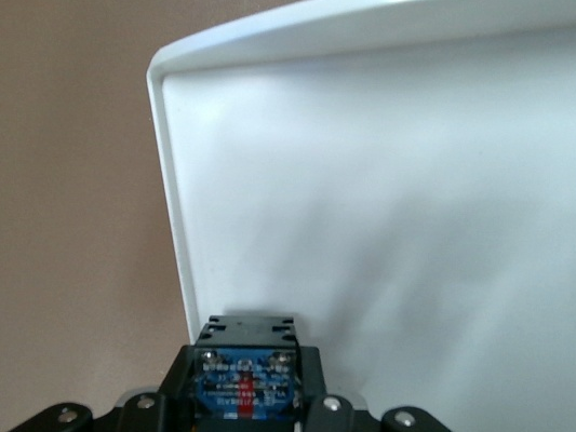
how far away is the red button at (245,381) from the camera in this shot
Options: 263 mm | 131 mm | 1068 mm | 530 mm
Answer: 131 mm
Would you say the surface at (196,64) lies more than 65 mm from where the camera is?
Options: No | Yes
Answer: Yes
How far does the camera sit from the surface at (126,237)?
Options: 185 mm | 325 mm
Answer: 325 mm
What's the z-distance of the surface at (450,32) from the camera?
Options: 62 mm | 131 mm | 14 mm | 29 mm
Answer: 131 mm
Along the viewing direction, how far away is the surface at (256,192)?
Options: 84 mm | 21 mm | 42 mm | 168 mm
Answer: 168 mm
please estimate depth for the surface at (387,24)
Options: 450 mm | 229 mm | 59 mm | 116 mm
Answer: 116 mm
